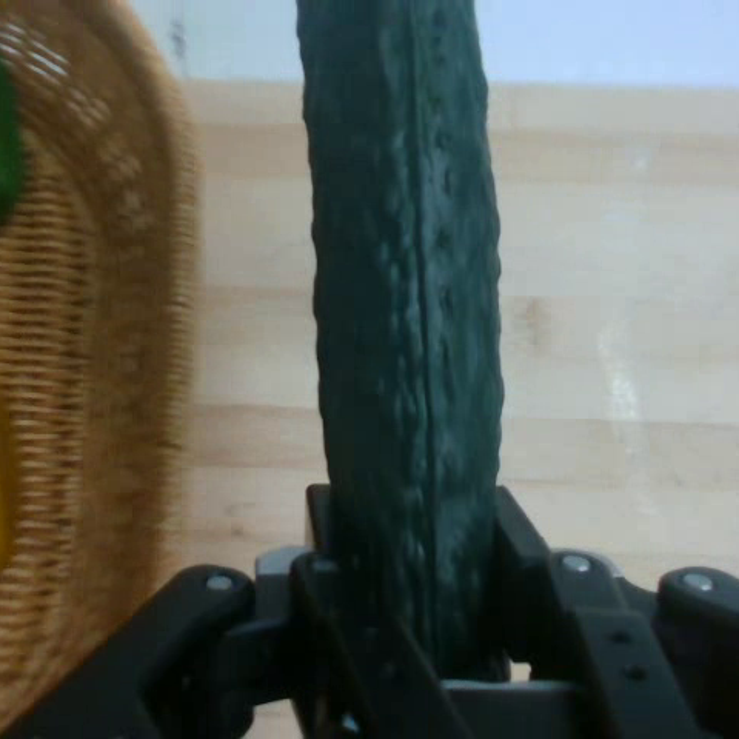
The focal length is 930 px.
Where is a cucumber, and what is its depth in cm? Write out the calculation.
Position in the image: (411, 391)
Edges: (317, 342), (497, 332)
Size in the image = sqrt((497 - 317)^2 + (342 - 332)^2) = 180 px
Actual size ≈ 2.8 cm
Distance = focal length * actual size / size in the image = 930 * 2.8 / 180 = 14.5 cm
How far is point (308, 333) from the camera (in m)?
0.357
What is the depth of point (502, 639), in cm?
14.6
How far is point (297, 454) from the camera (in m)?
0.346
